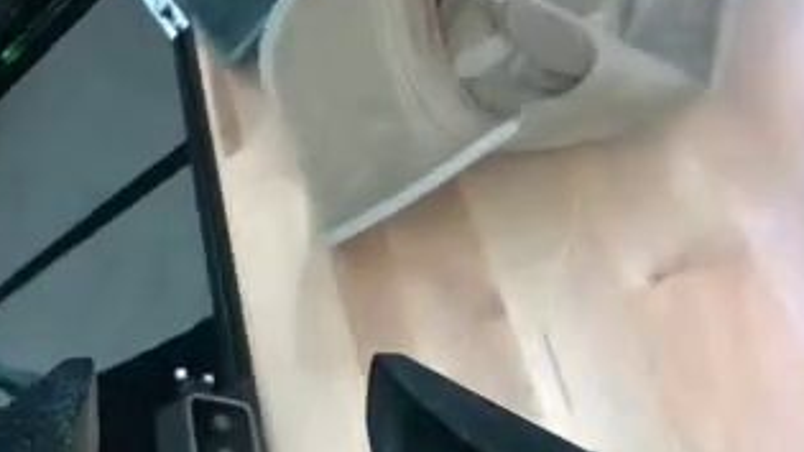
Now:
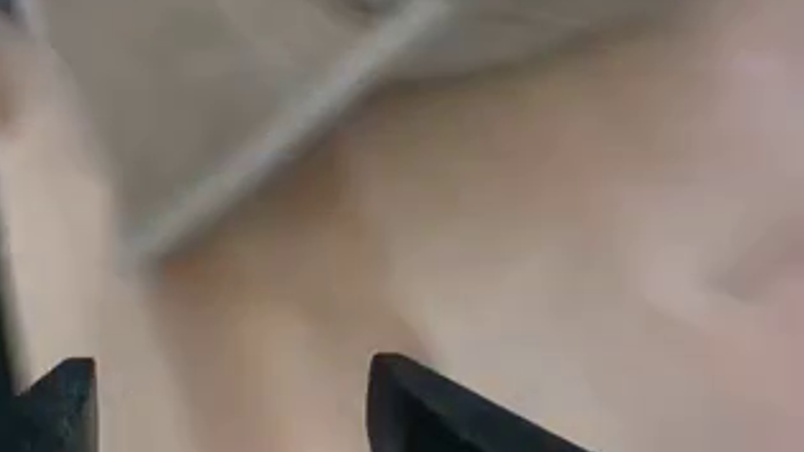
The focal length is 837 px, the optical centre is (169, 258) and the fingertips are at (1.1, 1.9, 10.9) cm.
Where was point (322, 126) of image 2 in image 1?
[455, 177]
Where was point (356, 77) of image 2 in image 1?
[476, 156]
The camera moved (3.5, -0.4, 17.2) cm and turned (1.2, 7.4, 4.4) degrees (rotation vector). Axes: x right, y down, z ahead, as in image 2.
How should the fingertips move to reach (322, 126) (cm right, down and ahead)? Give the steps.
In image 1: (455, 177)
Lens distortion: small
With the camera's turn undone = (455, 177) rotated by (-1.2, -7.4, -4.4) degrees = (332, 180)
Disparity in y = 180 - 126 = 54 px
Pixels from centre = 180 - 258 = -78 px
Depth = (focal length × move down - pixels from centre × move ahead) / disparity = (837 × (-0.4) - (-78) × 17.2) / 54 = (-334.8 - (-1341.6)) / 54 = 1006.8 / 54 = 18.6 cm
Right of the camera = (x - centre x) × depth / focal length = (322 - 169) × 18.6 / 837 = 3.4 cm
Down from the camera = (y - centre y) × depth / focal length = (126 - 258) × 18.6 / 837 = -2.9 cm
Offset = (right, down, depth) - fingertips = (3.4, -2.9, 18.6) - (1.1, 1.9, 10.9) = (2.3, -4.8, 7.7) cm
Is that point where the fingertips would close? no
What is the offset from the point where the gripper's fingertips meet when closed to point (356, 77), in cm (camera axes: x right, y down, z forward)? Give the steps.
In image 1: (476, 156)
Lens distortion: small
With the camera's turn undone = (476, 156) rotated by (-1.2, -7.4, -4.4) degrees = (350, 159)
Disparity in y = 159 - 77 = 82 px
Pixels from centre = 159 - 258 = -99 px
Depth = (focal length × move down - pixels from centre × move ahead) / disparity = (837 × (-0.4) - (-99) × 17.2) / 82 = (-334.8 - (-1702.8)) / 82 = 1368 / 82 = 16.7 cm
Right of the camera = (x - centre x) × depth / focal length = (356 - 169) × 16.7 / 837 = 3.7 cm
Down from the camera = (y - centre y) × depth / focal length = (77 - 258) × 16.7 / 837 = -3.6 cm
Offset = (right, down, depth) - fingertips = (3.7, -3.6, 16.7) - (1.1, 1.9, 10.9) = (2.6, -5.5, 5.8) cm
Is that point where the fingertips would close? no
